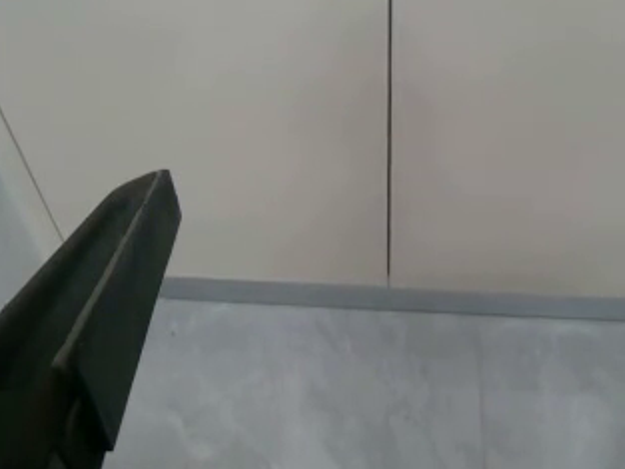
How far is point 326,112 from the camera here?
0.638 meters

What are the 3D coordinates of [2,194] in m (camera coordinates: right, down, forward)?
(-0.343, -0.045, 0.750)

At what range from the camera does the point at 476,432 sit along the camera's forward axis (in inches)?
30.67

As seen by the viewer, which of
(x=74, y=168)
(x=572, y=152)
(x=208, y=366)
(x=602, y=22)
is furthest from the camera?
(x=208, y=366)

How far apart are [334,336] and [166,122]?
37.3 centimetres

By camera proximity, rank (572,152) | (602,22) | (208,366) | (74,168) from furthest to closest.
(208,366) > (74,168) > (572,152) > (602,22)

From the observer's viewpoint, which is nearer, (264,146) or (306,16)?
(306,16)

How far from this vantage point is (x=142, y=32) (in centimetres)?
60.2

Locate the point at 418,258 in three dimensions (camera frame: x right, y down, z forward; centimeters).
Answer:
(12.5, 2.8, 76.8)

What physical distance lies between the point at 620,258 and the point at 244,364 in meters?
0.488

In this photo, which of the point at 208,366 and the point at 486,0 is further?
the point at 208,366

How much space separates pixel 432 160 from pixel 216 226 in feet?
0.879

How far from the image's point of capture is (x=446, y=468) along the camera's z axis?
0.756 metres

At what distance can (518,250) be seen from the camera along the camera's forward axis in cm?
73.8

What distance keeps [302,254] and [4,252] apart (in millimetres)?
334

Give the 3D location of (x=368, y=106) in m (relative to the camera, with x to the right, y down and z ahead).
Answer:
(0.054, -0.125, 0.626)

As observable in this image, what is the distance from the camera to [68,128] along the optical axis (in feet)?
2.281

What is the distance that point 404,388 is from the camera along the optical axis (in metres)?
0.826

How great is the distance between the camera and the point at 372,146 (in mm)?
660

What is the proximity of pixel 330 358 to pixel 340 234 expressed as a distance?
19.5 centimetres

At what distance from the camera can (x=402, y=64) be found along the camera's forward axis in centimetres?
58.8

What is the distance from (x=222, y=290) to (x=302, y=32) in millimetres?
439

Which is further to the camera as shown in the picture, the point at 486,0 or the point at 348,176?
the point at 348,176
